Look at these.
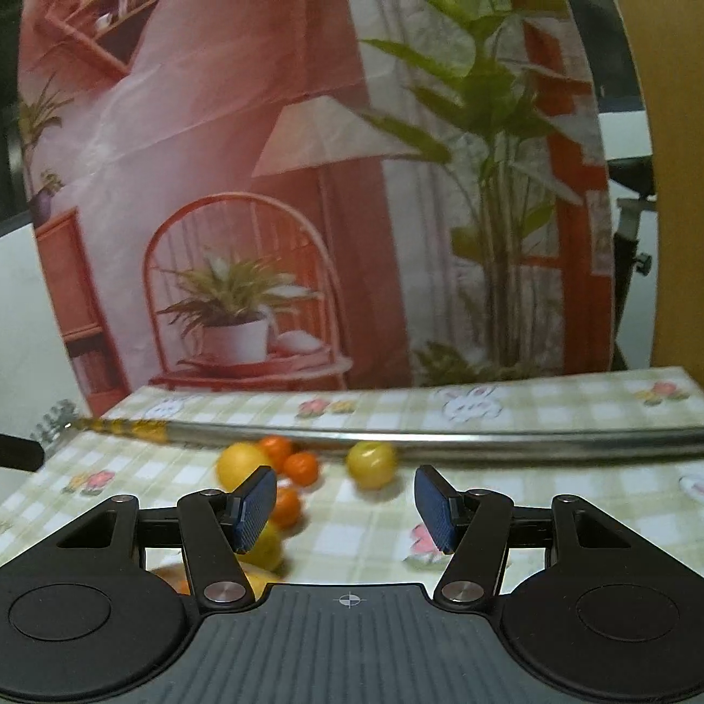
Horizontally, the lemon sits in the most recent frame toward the left.
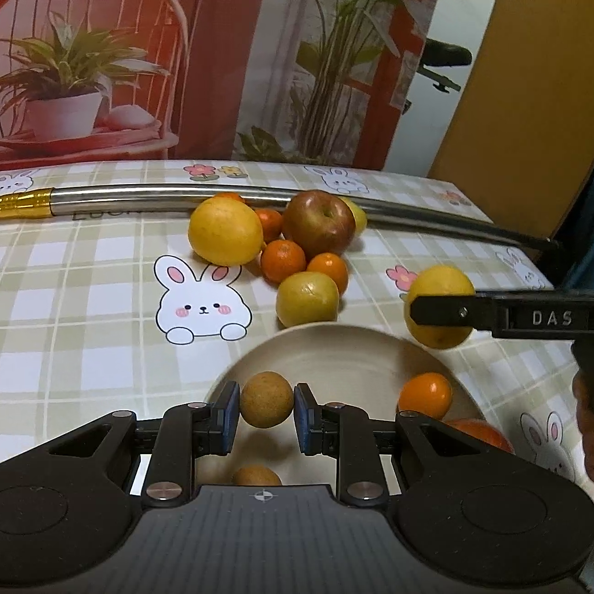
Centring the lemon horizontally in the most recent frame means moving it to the left.
